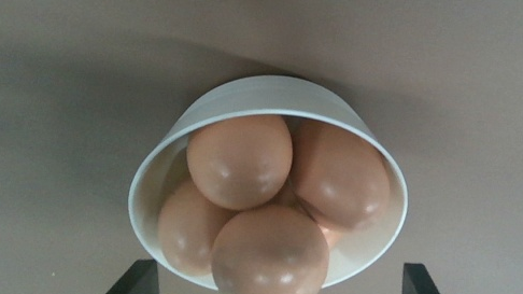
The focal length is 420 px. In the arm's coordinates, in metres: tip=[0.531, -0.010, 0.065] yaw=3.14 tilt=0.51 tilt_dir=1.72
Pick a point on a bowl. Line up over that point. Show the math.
Bowl: pixel (293, 98)
Spot straight below the gripper: (284, 273)
Offset right in the image ~ 0.008 m
Offset up in the image ~ 0.059 m
Image right, in the arm's axes = (cos(yaw), sin(yaw)) = (cos(3.14), sin(3.14)) = (-1.000, 0.002)
Image up, in the arm's axes = (-sin(yaw), cos(yaw)) = (-0.002, -1.000)
Move = offset right * image right + offset up * image up = 0.008 * (-1.000, 0.002) + 0.059 * (-0.002, -1.000) = (-0.008, -0.059) m
Target = tip + move = (0.531, -0.010) + (-0.008, -0.059) = (0.523, -0.069) m
Distance to move = sqrt((-0.008)**2 + (-0.059)**2) = 0.060 m
Lined up already (within 0.02 m)? 0.060 >= 0.02, so no
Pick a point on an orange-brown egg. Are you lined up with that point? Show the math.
Orange-brown egg: pixel (341, 182)
Spot straight below the gripper: (284, 273)
Offset right in the image ~ 0.025 m
Offset up in the image ~ 0.027 m
Image right, in the arm's axes = (cos(yaw), sin(yaw)) = (cos(3.14), sin(3.14)) = (-1.000, 0.002)
Image up, in the arm's axes = (-sin(yaw), cos(yaw)) = (-0.002, -1.000)
Move = offset right * image right + offset up * image up = 0.025 * (-1.000, 0.002) + 0.027 * (-0.002, -1.000) = (-0.025, -0.027) m
Target = tip + move = (0.531, -0.010) + (-0.025, -0.027) = (0.506, -0.037) m
Distance to move = sqrt((-0.025)**2 + (-0.027)**2) = 0.037 m
Lined up (within 0.02 m)? 0.037 >= 0.02, so no
